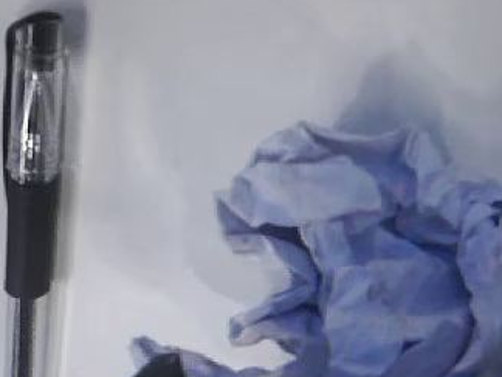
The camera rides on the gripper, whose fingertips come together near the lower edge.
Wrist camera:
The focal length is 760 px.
**Question:** In this image, how far are the gripper's fingertips from the crumpled bluish waste paper at (380, 328), in cm? Answer in JSON.
**Answer:** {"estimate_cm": 1}

